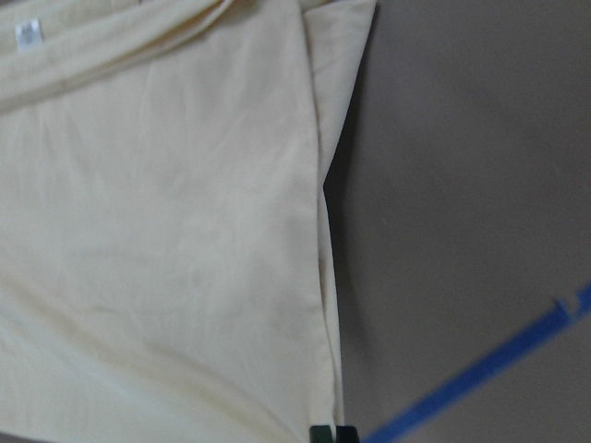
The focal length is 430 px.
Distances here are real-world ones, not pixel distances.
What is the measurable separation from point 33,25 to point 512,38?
29.3 cm

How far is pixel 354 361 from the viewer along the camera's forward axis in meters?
0.224

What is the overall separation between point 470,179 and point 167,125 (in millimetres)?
172

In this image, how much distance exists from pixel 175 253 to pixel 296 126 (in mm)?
103

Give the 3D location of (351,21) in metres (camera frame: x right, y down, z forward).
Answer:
(0.028, -0.104, 0.222)

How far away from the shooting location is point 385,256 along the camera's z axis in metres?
0.220

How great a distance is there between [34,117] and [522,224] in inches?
11.86

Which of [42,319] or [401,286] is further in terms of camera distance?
[42,319]

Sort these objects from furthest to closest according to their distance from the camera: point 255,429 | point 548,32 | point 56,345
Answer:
point 56,345 > point 255,429 > point 548,32

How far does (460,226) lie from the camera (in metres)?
0.210

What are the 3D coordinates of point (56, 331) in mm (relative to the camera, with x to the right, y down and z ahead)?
(-158, 74, 280)

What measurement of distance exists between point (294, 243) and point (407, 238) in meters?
0.059

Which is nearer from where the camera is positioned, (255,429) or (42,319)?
(255,429)

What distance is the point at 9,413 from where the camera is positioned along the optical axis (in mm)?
291

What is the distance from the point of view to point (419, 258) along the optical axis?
21.5 centimetres

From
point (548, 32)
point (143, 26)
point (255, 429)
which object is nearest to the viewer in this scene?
point (548, 32)

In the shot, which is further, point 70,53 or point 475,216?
point 70,53

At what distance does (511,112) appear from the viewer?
0.663 feet

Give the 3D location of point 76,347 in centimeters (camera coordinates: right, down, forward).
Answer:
(-14.3, 8.3, 27.6)

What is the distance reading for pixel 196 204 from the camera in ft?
0.825

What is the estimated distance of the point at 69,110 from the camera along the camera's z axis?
0.276 metres

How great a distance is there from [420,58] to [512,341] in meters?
0.145

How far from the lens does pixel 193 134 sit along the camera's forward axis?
0.250 meters
